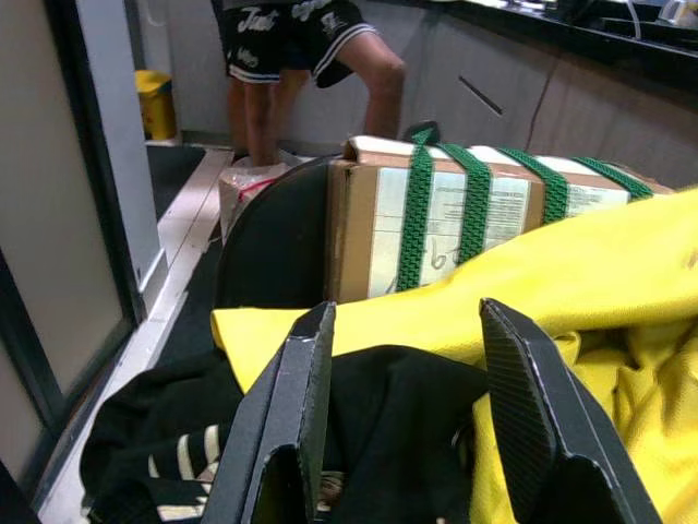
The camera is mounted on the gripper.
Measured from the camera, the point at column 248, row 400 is 3.0 in away.
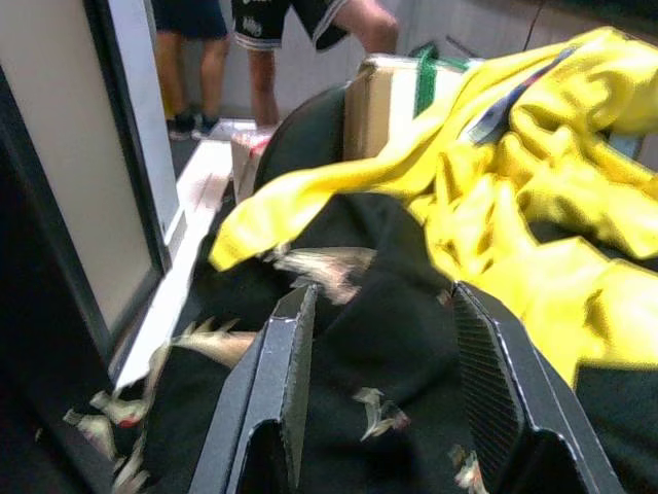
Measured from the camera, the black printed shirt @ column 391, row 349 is 7.1 in away.
